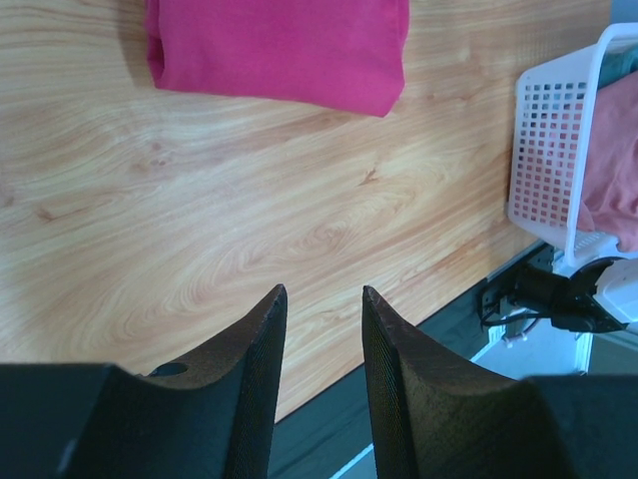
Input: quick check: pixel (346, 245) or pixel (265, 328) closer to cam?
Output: Pixel (265, 328), I think.
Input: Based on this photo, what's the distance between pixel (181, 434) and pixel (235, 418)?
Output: roughly 0.016 m
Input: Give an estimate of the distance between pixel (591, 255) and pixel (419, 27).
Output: It comes to 0.358 m.
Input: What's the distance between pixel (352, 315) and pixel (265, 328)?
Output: Somewhere around 0.319 m.
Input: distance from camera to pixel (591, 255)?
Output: Around 0.489 m.
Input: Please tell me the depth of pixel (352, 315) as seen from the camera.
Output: Maybe 0.410 m.
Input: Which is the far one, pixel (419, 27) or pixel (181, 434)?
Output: I'd go with pixel (419, 27).
